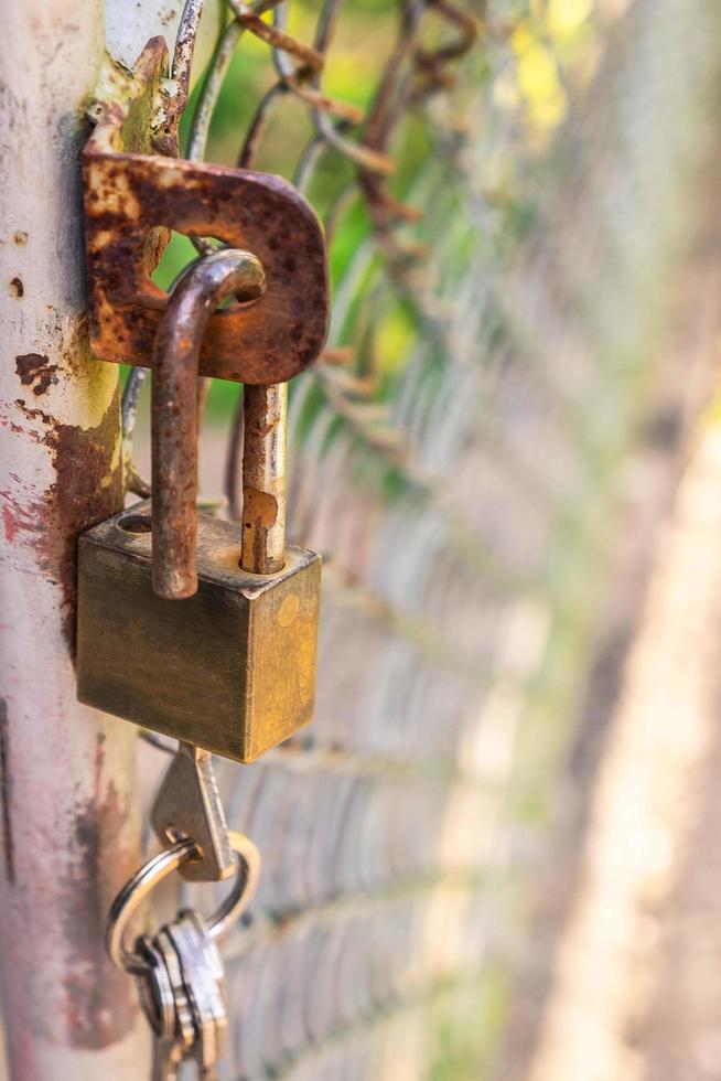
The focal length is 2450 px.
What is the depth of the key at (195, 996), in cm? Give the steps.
Endpoints: (191, 910), (210, 1080)
Real span ≈ 3.6 cm
Span in the image = sqrt((210 - 191)^2 + (1080 - 910)^2) = 171 px
Depth = focal length * real span / span in the image = 2450 * 3.6 / 171 = 51.6 cm
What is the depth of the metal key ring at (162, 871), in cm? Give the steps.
Endpoints: (107, 930), (260, 866)
Real span ≈ 3.5 cm
Span in the image = sqrt((260 - 107)^2 + (930 - 866)^2) = 166 px
Depth = focal length * real span / span in the image = 2450 * 3.5 / 166 = 51.7 cm
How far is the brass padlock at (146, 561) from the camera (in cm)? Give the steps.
Endpoints: (224, 251), (224, 758)
Real span ≈ 10.0 cm
Span in the image = 758 - 251 = 507 px
Depth = focal length * real span / span in the image = 2450 * 10.0 / 507 = 48.3 cm
